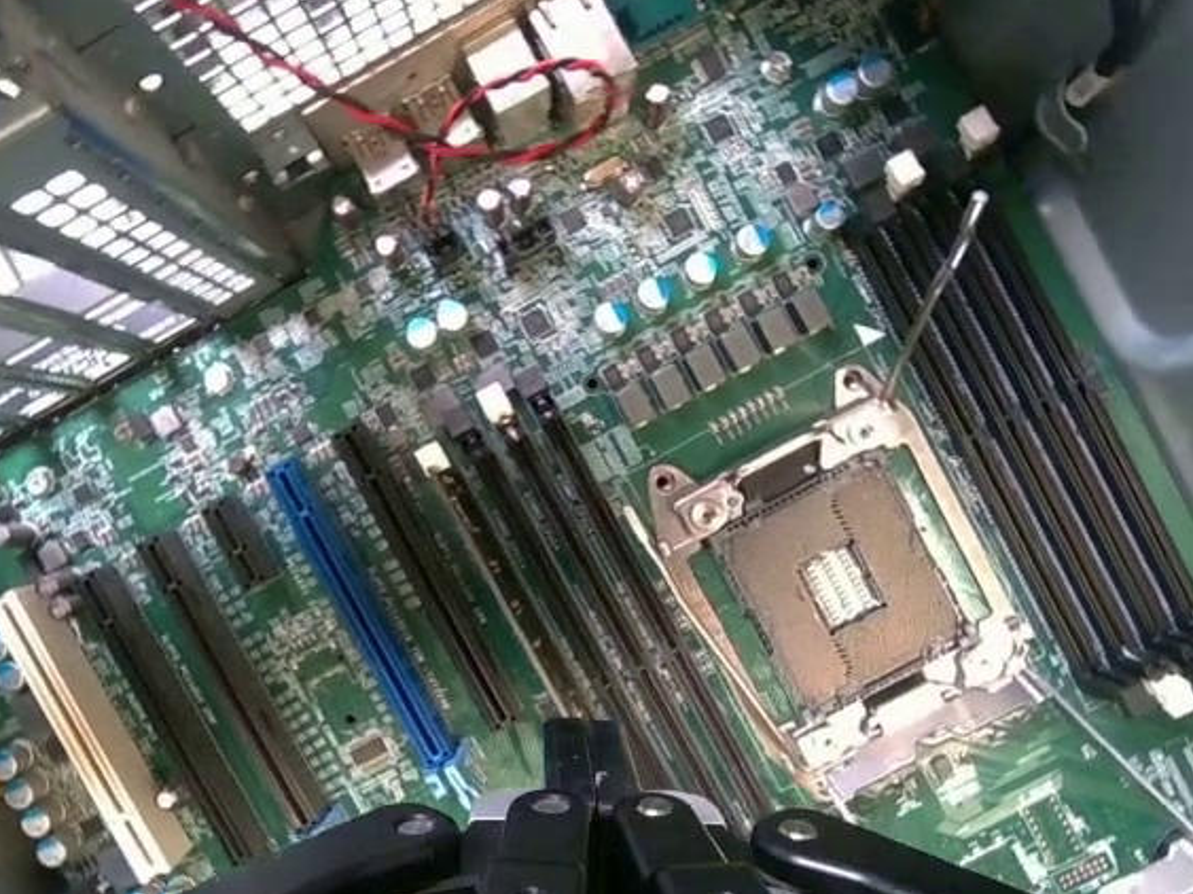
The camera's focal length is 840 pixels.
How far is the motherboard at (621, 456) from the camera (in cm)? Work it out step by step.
True span ≈ 31.1 cm
Edges: (28, 433), (1171, 479)
Span in the image = √((1171 - 28)² + (479 - 433)²) = 1144 px
Distance from the camera = focal length · true span / span in the image = 840 · 31.1 / 1144 = 22.8 cm
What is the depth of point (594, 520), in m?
0.220
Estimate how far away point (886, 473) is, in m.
0.220
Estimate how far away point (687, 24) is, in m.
0.218
